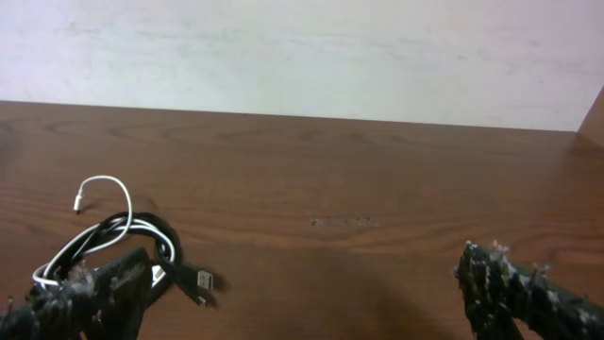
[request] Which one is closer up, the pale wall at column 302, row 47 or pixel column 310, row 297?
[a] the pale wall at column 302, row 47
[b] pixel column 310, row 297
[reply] b
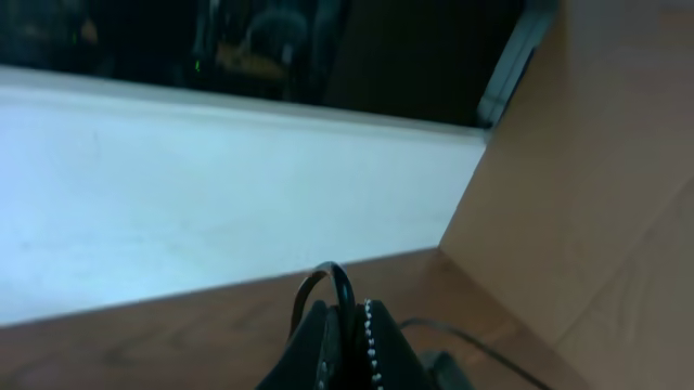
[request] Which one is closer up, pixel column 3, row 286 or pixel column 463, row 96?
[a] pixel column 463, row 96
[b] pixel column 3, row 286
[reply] b
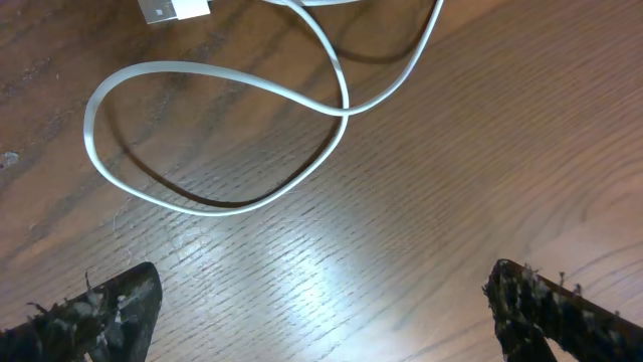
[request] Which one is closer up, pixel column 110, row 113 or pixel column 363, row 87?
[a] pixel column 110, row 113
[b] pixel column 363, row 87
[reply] a
